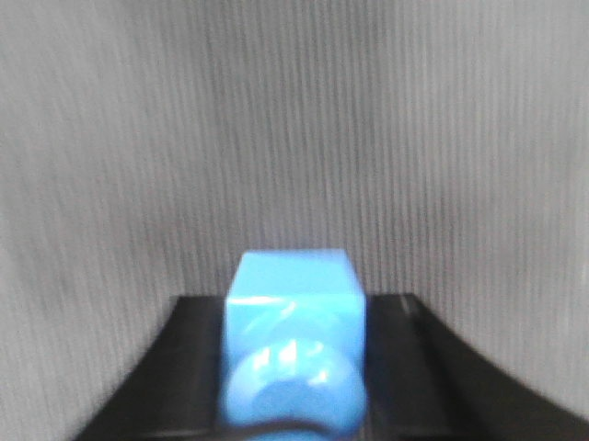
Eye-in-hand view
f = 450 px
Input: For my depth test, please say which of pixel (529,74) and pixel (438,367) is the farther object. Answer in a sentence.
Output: It would be pixel (529,74).
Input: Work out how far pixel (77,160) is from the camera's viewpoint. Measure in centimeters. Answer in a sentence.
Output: The camera is 13.7 centimetres from pixel (77,160).
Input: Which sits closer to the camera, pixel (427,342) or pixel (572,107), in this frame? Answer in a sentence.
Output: Pixel (427,342) is nearer.
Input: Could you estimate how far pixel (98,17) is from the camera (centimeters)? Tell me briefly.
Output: 13.0 centimetres, roughly.
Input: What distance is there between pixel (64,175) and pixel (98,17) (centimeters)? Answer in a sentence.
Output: That's roughly 4.7 centimetres.
